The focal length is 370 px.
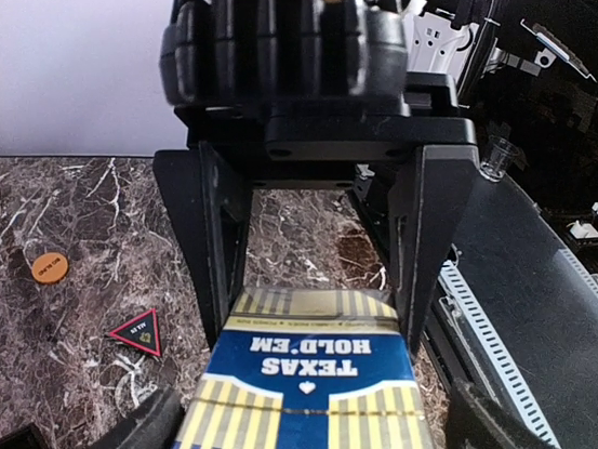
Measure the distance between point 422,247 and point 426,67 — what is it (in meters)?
0.387

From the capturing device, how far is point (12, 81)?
513 mm

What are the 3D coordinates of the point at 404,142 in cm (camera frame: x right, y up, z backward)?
(3.4, 2.6, -11.4)

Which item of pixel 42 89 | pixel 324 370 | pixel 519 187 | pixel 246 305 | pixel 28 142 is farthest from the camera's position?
pixel 519 187

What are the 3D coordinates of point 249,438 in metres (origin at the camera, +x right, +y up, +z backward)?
(-0.012, -0.053, -0.081)

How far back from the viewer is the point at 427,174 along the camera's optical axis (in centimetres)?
11.2

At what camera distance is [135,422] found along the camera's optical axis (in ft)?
0.232

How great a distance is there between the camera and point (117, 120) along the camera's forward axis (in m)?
0.614

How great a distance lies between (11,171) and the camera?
1.637 feet

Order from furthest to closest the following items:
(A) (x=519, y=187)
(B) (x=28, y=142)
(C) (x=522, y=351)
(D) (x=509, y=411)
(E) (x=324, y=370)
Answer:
(A) (x=519, y=187) > (B) (x=28, y=142) > (C) (x=522, y=351) > (D) (x=509, y=411) > (E) (x=324, y=370)

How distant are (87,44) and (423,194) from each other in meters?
0.644

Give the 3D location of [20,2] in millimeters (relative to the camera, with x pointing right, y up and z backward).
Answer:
(-482, 372, -429)

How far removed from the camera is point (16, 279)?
1.181 ft

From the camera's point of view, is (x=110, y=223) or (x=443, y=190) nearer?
(x=443, y=190)

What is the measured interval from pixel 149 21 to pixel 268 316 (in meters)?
0.581

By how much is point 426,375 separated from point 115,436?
0.396 m

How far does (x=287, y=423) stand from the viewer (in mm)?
87

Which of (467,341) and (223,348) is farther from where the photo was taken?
(467,341)

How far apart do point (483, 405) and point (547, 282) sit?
0.646 meters

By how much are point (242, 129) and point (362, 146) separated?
44mm

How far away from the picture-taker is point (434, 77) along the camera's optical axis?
0.380ft

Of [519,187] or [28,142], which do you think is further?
[519,187]

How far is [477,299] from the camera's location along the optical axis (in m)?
0.501
